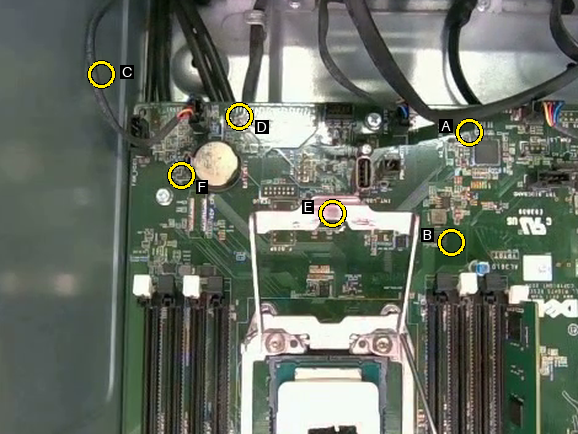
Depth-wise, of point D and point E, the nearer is point E.
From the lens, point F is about 0.225 m away.
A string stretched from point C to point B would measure 0.165 m.
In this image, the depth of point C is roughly 0.204 m.
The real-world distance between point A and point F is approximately 0.133 m.
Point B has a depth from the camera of 0.217 m.
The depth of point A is 0.223 m.
